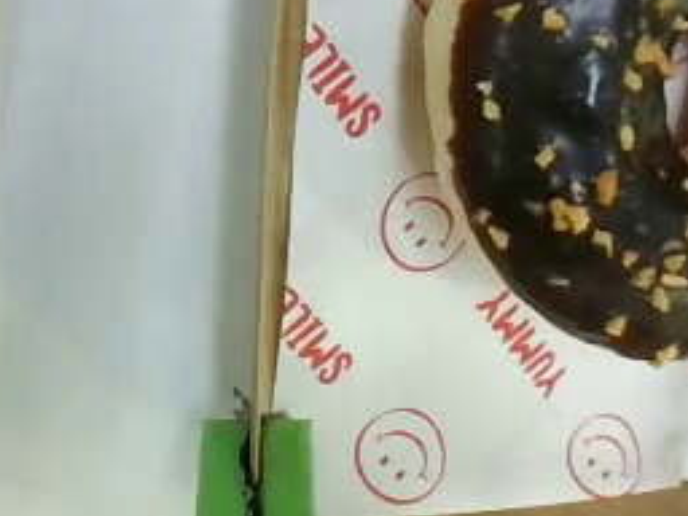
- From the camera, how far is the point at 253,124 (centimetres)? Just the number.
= 15.2
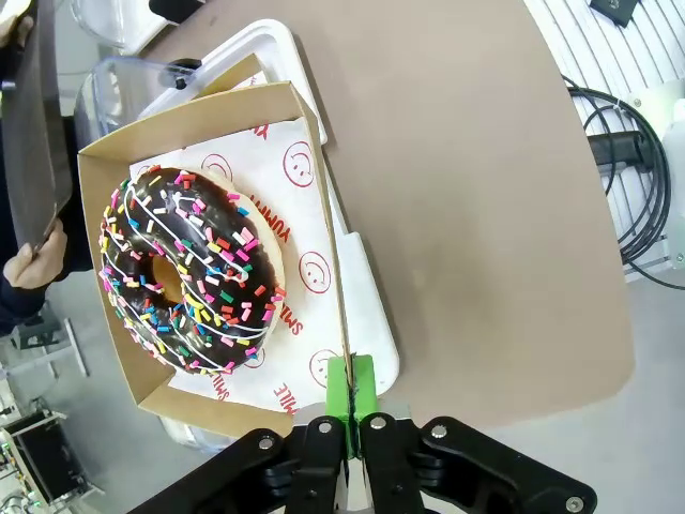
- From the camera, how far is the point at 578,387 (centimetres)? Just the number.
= 34.3
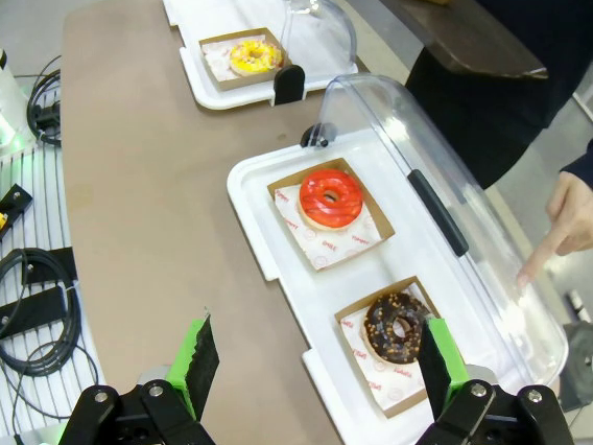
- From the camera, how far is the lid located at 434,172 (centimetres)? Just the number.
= 37.4
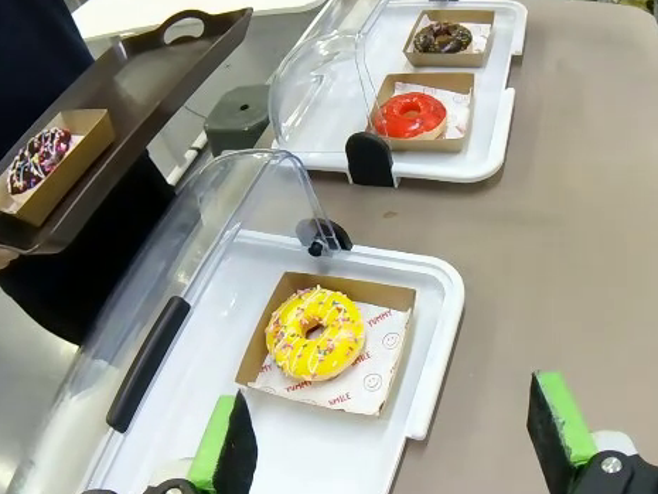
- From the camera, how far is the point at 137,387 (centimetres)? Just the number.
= 28.8
